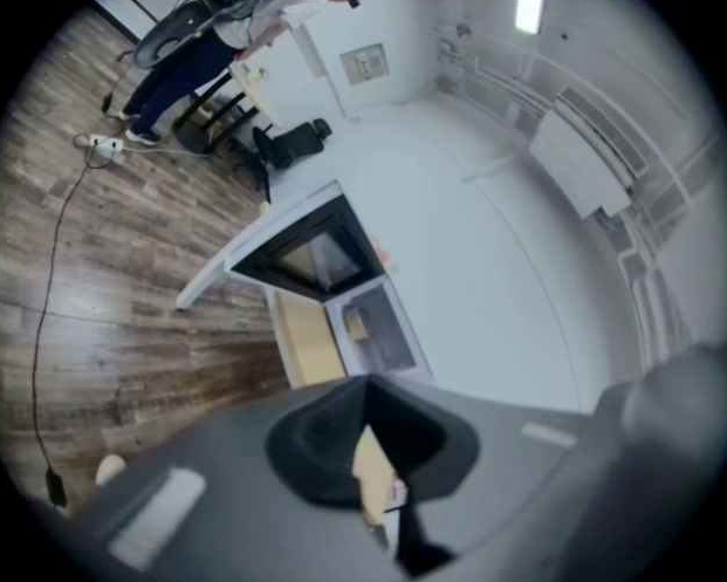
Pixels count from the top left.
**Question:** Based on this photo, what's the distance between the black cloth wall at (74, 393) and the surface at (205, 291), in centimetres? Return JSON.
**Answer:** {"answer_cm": null}

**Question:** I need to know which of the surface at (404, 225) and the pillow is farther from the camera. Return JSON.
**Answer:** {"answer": null}

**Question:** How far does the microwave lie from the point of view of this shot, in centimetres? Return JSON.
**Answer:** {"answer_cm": 53.6}

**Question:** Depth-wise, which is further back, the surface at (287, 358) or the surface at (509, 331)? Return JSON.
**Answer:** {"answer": "surface at (509, 331)"}

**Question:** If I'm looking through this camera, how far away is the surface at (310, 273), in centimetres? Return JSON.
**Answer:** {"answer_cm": 39.8}

